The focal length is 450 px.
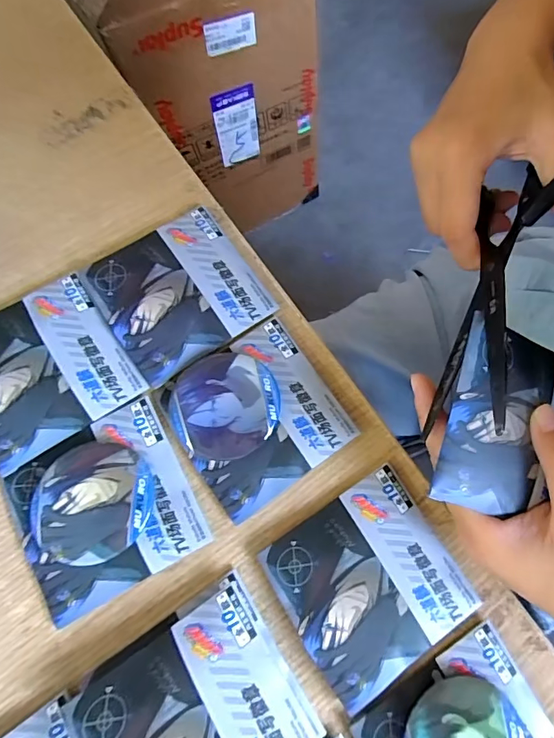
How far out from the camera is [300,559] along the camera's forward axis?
0.767 ft

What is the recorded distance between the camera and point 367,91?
111.2 centimetres

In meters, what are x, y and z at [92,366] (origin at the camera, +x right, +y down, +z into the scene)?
(-0.095, -0.005, 0.267)

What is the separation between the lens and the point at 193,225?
0.280 meters

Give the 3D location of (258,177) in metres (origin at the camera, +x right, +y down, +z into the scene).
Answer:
(-0.025, -0.398, 0.904)

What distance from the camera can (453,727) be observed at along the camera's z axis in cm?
20.6

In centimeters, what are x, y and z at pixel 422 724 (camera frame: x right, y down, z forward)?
(7.0, 15.9, 20.9)

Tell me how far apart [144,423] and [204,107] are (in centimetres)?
61.4

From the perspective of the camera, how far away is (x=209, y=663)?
22.2 cm

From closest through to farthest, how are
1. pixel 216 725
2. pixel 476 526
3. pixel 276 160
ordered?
1. pixel 476 526
2. pixel 216 725
3. pixel 276 160

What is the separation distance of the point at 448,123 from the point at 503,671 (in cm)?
26.9

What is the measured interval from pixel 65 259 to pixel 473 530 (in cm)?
27.1

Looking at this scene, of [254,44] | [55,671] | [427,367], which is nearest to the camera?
[55,671]

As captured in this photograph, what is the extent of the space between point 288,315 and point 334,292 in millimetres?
798

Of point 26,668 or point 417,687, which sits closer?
point 417,687

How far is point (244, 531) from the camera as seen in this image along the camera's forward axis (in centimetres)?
25.0

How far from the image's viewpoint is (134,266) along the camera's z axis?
0.901ft

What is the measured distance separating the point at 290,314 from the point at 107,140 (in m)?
0.172

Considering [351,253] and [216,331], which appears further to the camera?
[351,253]

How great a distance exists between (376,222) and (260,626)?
38.33 inches

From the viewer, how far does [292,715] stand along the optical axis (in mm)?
216

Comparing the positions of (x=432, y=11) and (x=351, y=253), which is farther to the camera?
(x=432, y=11)

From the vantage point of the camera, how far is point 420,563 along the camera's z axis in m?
0.227
